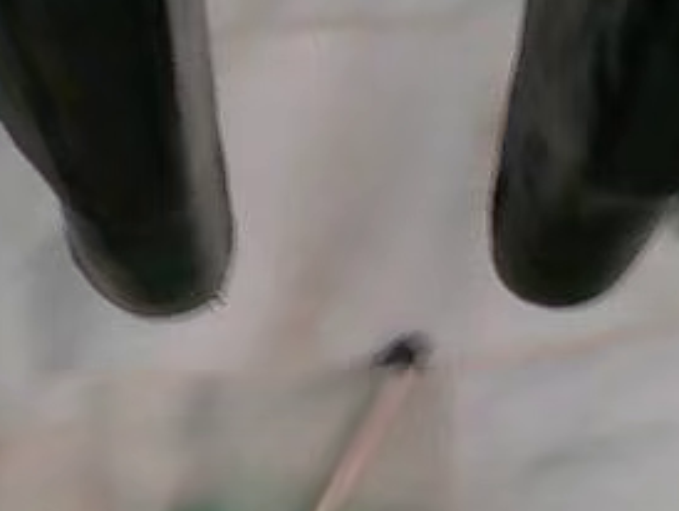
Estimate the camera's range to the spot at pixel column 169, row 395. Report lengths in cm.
81.0 centimetres
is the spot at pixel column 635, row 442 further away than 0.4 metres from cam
yes
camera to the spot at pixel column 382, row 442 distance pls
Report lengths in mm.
829 millimetres
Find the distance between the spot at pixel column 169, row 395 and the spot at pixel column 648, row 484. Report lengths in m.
0.422 metres
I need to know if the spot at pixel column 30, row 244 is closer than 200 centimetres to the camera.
yes
